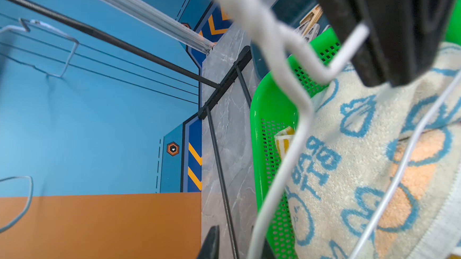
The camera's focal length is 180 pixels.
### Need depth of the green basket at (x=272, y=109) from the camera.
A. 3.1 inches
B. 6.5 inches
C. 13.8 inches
C.

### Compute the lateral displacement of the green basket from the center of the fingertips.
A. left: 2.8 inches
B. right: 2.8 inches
B.

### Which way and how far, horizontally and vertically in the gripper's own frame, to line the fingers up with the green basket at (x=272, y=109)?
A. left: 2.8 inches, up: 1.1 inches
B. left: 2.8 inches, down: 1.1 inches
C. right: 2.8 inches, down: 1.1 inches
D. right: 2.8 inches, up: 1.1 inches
C.

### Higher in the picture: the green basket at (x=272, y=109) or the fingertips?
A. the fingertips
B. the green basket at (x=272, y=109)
B.

